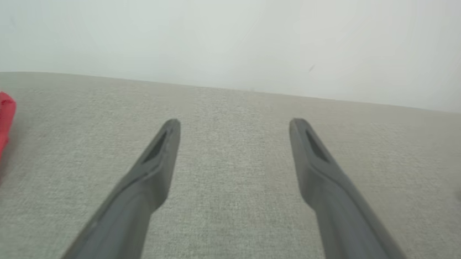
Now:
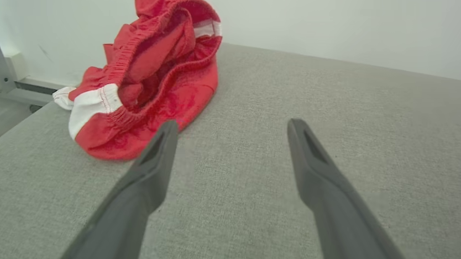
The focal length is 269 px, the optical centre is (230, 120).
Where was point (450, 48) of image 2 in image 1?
[339, 65]
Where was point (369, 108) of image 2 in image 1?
[243, 178]
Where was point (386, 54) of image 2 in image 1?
[278, 75]
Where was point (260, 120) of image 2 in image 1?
[61, 239]
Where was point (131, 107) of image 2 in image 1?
out of view
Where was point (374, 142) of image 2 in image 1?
[244, 250]
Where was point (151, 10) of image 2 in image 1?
out of view
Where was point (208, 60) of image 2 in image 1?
out of view
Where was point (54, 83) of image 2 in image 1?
out of view
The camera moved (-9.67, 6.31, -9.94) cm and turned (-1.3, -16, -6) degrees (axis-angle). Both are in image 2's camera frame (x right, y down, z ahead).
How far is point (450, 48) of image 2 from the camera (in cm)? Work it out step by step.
In image 1: (339, 65)
Lens distortion: too large to triangulate
Depth by eye ≈ 58.1 cm
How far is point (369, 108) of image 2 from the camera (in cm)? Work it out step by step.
In image 1: (243, 178)
Lens distortion: small
With the camera's turn undone = (243, 178) rotated by (1.3, 16, 6) degrees = (315, 180)
Shift in y = 180 − 108 = 72 px
Pixels from centre = 180 − 120 = 60 px
Depth = (focal length × move down − pixels from centre × move ahead) / shift = (269 × 6.31 − 60 × (-9.94)) / 72 = (1697.39 − (-596.4)) / 72 = 2293.79 / 72 = 31.9 cm
